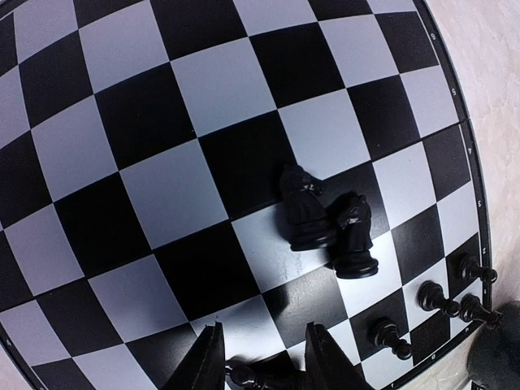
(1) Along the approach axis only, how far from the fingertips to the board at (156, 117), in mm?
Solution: Around 37 mm
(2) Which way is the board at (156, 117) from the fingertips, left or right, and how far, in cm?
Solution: 3.9 cm to the left
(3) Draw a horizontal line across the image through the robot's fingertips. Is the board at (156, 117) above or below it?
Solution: Above
